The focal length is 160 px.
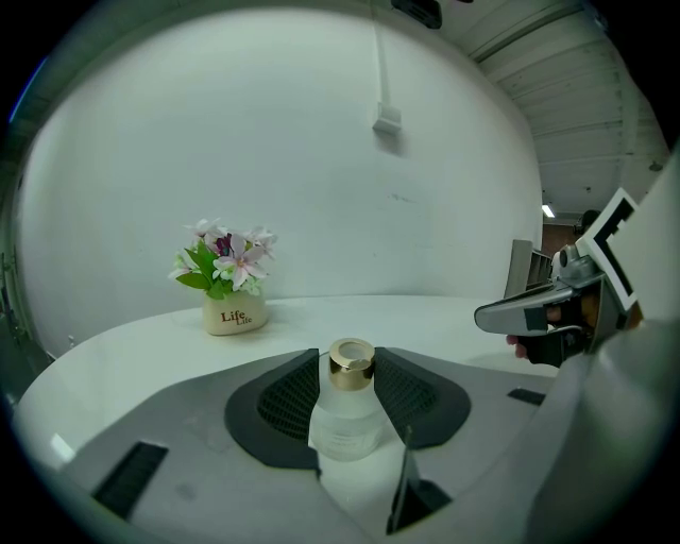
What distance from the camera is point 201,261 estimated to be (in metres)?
0.184

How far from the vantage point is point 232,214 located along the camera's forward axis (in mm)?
341

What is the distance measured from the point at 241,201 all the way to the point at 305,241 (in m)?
0.194

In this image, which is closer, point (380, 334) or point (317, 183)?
point (380, 334)

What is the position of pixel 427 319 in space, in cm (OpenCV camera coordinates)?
(19.3, 10.8, 33.1)

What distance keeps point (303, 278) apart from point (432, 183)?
539 millimetres

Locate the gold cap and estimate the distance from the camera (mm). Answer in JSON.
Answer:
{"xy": [352, 364], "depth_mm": 87}

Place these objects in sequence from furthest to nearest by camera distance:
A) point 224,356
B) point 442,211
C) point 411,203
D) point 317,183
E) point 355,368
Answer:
point 442,211 > point 411,203 > point 317,183 > point 224,356 > point 355,368

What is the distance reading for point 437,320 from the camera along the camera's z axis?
32.3 centimetres

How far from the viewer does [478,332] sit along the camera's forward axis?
260 mm

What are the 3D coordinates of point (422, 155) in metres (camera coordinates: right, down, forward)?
(0.276, -0.402, 0.449)

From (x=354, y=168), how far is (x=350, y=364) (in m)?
0.468

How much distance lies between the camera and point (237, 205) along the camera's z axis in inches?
13.44

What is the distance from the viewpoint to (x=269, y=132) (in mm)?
321

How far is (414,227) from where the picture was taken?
486mm

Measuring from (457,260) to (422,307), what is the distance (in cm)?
33.1

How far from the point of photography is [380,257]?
18.56 inches

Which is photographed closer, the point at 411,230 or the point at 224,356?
the point at 224,356
